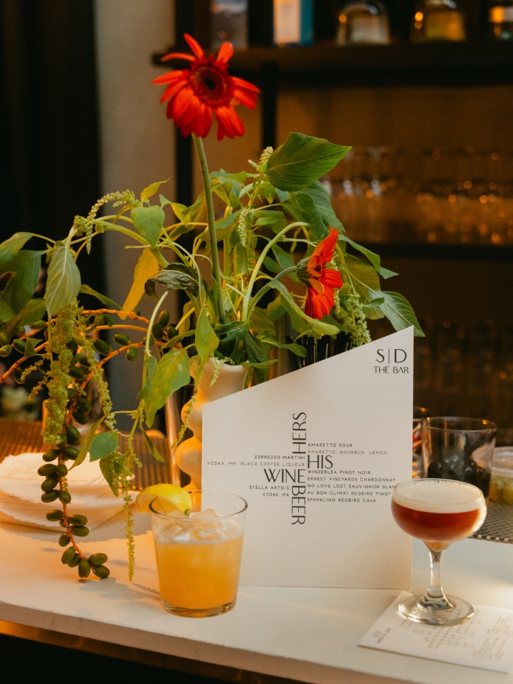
Tell me how wide the bar menu card at pixel x=319, y=467 is. Roughly is fine.
About 22 centimetres.
How wide do my fingers need to spread to hold the coupe glass at pixel x=437, y=532? Roughly is fine.
Approximately 8 centimetres.
Sanity check: how long is the lemon wheel garnish at pixel x=165, y=497 really? Roughly is fine.
I'd say 6 centimetres.
